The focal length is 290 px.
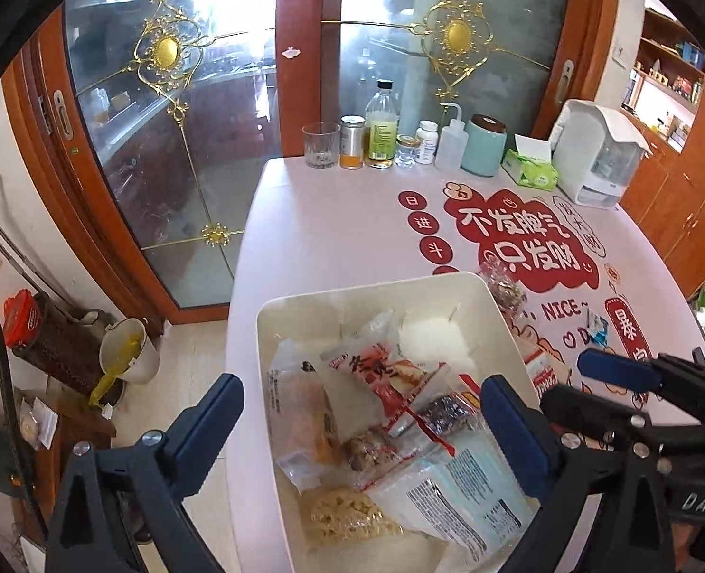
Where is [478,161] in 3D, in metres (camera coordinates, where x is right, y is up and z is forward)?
(0.294, 0.297, 0.598)

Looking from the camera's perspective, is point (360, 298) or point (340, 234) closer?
point (360, 298)

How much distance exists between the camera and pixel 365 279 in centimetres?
41.0

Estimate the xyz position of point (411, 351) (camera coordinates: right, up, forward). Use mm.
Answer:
(71, -78, 341)

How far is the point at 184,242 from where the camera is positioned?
2.760 ft

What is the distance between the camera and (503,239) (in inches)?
19.11

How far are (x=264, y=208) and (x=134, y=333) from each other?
0.939 meters

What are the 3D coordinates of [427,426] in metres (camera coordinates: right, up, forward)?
(0.069, -0.128, 0.241)

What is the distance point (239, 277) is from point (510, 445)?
400 millimetres

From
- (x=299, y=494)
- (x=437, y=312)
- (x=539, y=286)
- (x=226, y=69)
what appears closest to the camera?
(x=299, y=494)

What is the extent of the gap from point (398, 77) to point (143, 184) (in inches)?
28.67

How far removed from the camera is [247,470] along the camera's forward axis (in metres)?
0.245

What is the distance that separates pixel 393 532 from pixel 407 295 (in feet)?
0.812

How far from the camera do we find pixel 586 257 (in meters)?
0.480

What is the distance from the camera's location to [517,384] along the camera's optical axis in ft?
0.807

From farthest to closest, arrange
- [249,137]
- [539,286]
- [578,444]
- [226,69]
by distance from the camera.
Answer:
[249,137] → [226,69] → [539,286] → [578,444]

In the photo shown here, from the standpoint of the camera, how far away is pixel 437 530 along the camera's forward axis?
167 mm

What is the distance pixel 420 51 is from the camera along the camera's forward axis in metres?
0.478

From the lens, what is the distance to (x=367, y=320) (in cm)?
33.2

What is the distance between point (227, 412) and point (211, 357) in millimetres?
1144

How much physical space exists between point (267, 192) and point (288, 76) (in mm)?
258

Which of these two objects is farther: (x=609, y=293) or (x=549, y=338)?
(x=609, y=293)

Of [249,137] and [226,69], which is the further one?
[249,137]
